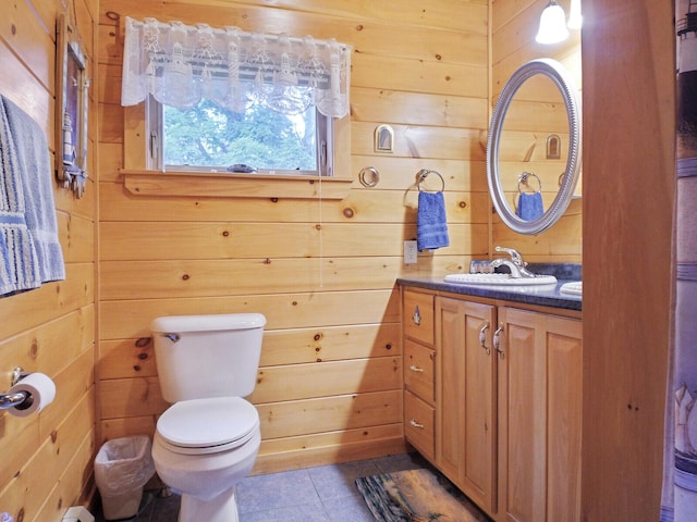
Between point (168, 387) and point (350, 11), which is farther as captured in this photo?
point (350, 11)

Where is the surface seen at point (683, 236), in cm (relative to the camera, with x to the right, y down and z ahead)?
(33, -2, 42)

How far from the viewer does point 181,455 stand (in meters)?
1.33

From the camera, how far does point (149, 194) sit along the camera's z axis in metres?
1.88

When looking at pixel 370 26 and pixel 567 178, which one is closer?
pixel 567 178

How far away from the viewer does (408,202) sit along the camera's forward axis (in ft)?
7.29

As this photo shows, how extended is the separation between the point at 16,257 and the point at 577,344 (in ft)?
4.14

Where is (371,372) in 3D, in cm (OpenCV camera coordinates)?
(12, 57, 217)

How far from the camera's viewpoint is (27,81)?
111 cm

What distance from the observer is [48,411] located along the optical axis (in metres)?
1.26

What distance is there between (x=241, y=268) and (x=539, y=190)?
1412mm

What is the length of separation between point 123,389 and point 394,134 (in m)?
1.76

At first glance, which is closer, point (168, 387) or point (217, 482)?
point (217, 482)

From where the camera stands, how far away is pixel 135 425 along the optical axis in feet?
6.19

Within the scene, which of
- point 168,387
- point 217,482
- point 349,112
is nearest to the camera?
point 217,482

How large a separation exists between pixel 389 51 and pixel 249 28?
0.70 m

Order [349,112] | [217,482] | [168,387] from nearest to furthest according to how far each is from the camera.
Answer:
[217,482] < [168,387] < [349,112]

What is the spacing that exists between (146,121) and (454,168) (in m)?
1.52

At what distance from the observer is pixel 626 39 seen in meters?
0.48

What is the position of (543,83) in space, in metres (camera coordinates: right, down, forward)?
(0.87, -0.80, 1.91)

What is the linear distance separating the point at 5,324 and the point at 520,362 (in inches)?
54.6

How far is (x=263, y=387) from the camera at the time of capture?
6.64 feet

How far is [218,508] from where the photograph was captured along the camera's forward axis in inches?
57.8
